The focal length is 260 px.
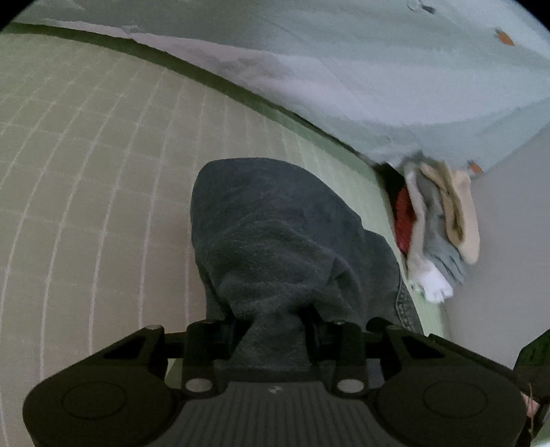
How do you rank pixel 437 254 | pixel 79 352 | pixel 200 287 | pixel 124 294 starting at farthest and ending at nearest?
1. pixel 437 254
2. pixel 200 287
3. pixel 124 294
4. pixel 79 352

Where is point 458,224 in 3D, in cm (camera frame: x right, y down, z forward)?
(40.1, -4.7, 45.4)

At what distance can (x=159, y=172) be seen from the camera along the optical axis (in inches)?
8.41

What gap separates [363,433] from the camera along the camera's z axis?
1.61 inches

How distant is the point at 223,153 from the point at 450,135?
0.524 m

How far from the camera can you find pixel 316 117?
41.9cm

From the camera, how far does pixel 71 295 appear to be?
0.423ft

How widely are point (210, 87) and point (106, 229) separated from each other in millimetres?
286

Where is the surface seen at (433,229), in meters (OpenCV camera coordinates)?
(0.347, -0.036, 0.483)

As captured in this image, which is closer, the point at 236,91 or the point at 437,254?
the point at 236,91

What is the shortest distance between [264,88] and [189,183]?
249mm

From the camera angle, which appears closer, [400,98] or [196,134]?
[196,134]

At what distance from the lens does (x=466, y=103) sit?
14.50 inches

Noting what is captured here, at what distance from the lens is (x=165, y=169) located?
0.219m

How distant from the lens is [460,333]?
22.33 inches

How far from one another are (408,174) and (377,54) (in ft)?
1.112

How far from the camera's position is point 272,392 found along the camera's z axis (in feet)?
0.186
